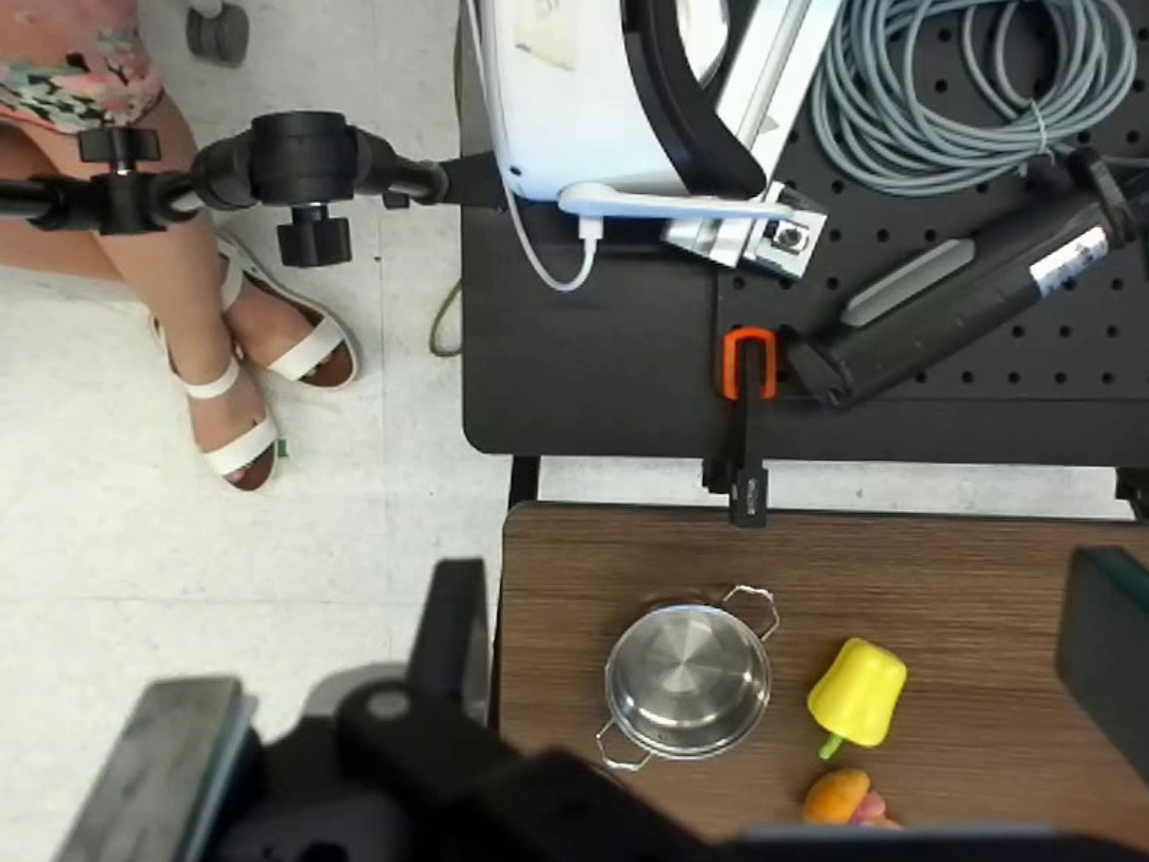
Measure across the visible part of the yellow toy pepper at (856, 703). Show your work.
True size ≈ 4.9 cm
Edges: (813, 688), (892, 716)
Size in the image = √((892 - 813)² + (716 - 688)²) = 84 px
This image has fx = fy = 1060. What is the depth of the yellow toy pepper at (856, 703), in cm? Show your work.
Distance from the camera = focal length · true size / size in the image = 1060 · 4.9 / 84 = 61.8 cm
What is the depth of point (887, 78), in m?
0.532
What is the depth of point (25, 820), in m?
1.523
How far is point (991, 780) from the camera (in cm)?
69.0
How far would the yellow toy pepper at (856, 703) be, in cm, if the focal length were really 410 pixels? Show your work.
Distance from the camera = focal length · true size / size in the image = 410 · 4.9 / 84 = 23.9 cm
